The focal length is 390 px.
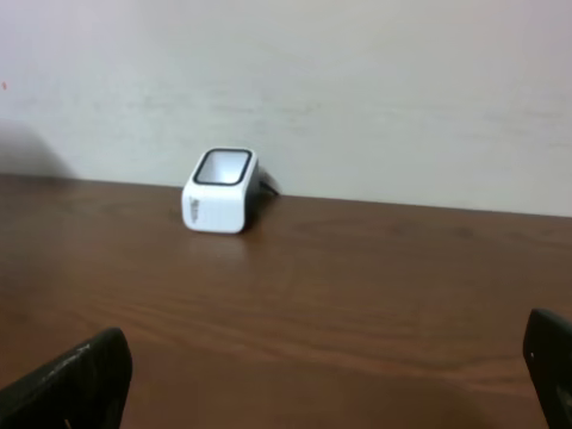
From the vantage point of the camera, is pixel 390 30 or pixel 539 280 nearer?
pixel 539 280

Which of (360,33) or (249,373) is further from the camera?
(360,33)

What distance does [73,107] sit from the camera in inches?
27.15

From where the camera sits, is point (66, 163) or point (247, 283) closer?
point (247, 283)

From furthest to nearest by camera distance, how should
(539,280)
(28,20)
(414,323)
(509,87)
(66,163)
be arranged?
1. (66,163)
2. (28,20)
3. (509,87)
4. (539,280)
5. (414,323)

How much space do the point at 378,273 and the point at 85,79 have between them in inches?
22.37

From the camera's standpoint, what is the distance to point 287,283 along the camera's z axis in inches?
16.83

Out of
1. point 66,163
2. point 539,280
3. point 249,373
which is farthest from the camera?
point 66,163

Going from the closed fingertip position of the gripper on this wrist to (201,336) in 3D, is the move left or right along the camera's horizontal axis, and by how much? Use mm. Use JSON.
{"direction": "left", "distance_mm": 83}

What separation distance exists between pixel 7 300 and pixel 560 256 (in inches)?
24.58

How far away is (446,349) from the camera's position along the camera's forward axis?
1.072 ft

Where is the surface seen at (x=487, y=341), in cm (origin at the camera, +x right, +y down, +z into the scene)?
(18.1, 11.4, 33.2)

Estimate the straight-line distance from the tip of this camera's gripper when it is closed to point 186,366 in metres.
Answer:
0.269

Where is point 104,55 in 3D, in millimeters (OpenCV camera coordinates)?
(-286, -252, 632)

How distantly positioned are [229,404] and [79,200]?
490 mm

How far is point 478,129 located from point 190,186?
0.406 m

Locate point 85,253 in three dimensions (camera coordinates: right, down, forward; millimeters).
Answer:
(-250, 49, 504)

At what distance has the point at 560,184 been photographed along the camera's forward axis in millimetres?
519

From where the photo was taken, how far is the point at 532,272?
419mm

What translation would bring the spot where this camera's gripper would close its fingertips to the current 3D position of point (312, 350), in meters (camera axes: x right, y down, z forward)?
(0.017, 0.085, 0.243)

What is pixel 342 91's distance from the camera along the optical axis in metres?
0.553

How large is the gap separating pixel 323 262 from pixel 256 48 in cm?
32.6

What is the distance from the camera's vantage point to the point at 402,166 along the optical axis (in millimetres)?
573

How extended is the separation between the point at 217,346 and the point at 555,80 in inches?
20.36

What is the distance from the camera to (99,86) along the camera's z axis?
65.7cm

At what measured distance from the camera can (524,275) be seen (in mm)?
415

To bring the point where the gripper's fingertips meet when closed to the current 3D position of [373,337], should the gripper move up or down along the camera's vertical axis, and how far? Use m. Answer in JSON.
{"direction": "down", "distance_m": 0.078}
